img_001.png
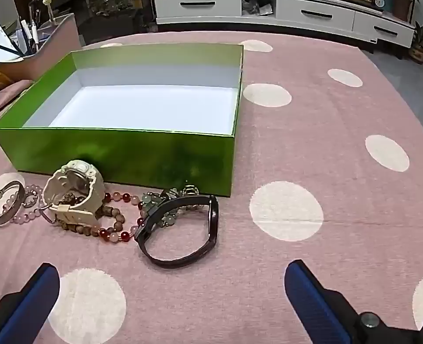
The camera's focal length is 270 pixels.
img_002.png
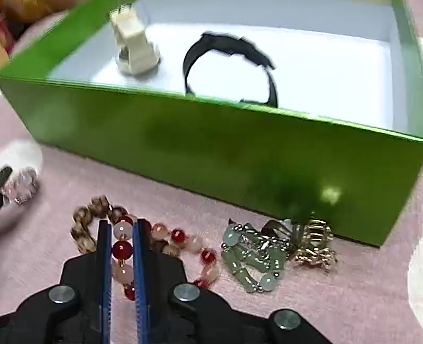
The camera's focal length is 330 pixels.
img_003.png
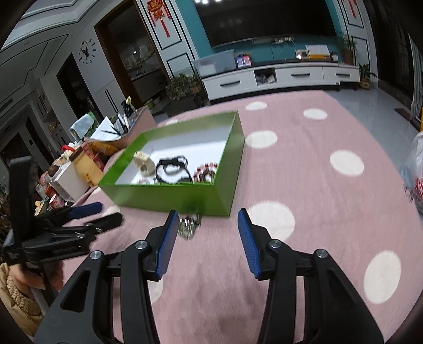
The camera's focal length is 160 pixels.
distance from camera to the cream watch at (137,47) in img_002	24.9 cm.
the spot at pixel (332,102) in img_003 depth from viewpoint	36.9 cm.
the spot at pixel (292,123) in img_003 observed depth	35.3 cm.
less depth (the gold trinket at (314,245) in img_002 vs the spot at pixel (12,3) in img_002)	The gold trinket at (314,245) in img_002.
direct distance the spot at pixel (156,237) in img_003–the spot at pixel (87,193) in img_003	49.2 cm.
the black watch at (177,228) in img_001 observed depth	23.5 cm.
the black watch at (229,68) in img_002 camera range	26.5 cm.
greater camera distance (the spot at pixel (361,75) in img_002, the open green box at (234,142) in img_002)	The spot at pixel (361,75) in img_002.
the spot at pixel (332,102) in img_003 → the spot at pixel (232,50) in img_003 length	148.5 cm.
